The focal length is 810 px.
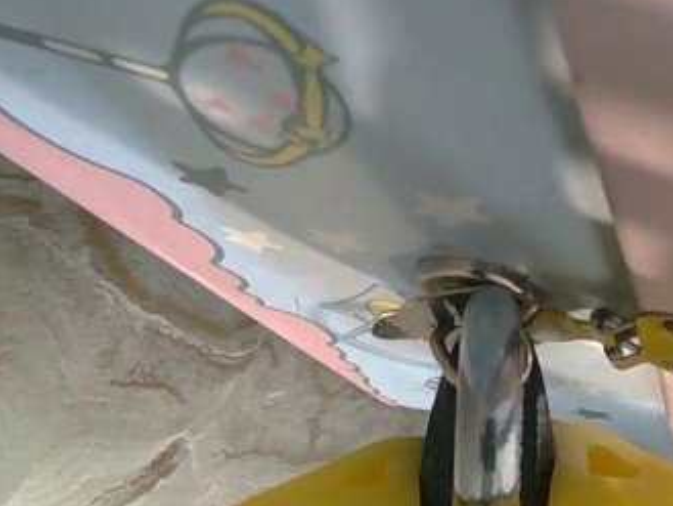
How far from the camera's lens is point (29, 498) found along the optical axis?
4.76 inches

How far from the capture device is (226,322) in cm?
14.7

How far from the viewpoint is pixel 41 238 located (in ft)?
0.364

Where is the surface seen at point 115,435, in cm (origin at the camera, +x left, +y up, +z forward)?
(3.3, -2.7, 13.2)

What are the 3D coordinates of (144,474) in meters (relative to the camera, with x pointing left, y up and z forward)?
(0.030, -0.035, 0.139)

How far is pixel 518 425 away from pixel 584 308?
0.73 inches

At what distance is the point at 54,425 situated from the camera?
121mm

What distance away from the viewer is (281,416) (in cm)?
17.0

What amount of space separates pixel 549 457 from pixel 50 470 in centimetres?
7.4

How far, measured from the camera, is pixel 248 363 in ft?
0.511

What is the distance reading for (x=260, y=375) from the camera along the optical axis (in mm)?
161

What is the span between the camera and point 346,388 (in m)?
0.190

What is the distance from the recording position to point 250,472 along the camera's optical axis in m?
0.165

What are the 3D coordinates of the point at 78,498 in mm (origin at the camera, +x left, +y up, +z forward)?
(37, -36, 129)

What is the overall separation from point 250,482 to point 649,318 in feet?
0.349
